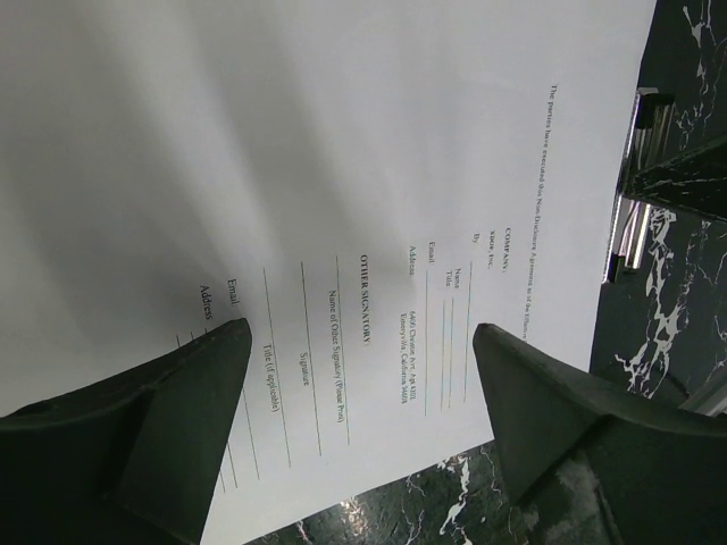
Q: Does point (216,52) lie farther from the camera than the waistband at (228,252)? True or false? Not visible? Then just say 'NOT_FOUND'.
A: NOT_FOUND
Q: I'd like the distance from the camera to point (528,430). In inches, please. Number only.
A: 4.0
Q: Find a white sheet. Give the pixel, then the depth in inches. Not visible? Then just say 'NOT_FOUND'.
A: (341,170), 6.0in
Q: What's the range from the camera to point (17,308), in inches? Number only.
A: 4.7
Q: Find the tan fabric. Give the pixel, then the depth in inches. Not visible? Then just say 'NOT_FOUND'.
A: NOT_FOUND
